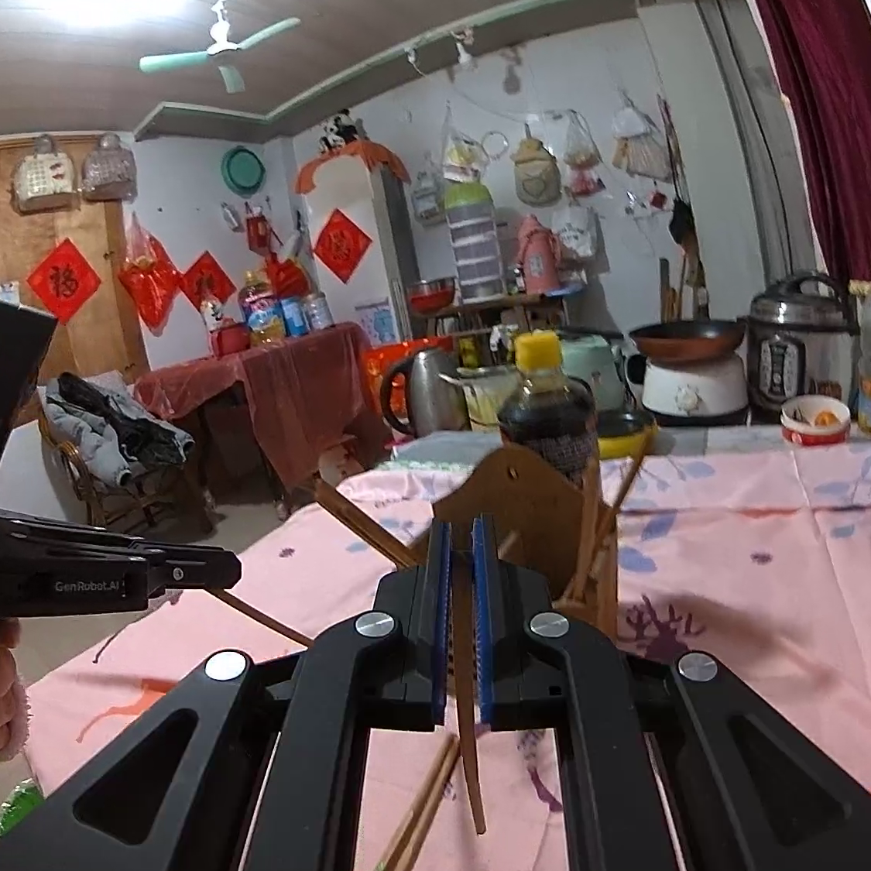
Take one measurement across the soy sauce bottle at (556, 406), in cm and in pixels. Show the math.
Actual span ≈ 6.5 cm
Opposite edges: (511, 395), (596, 416)
Span in the image = √((596 - 511)² + (416 - 395)²) = 88 px
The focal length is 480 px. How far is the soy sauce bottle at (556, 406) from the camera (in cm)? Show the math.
Distance = focal length × actual span / span in the image = 480 × 6.5 / 88 = 35.5 cm
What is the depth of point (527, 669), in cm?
7.3
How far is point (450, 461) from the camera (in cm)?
89.0
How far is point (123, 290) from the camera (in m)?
2.04
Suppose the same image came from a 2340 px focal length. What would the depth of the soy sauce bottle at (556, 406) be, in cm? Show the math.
Distance = focal length × actual span / span in the image = 2340 × 6.5 / 88 = 172.8 cm
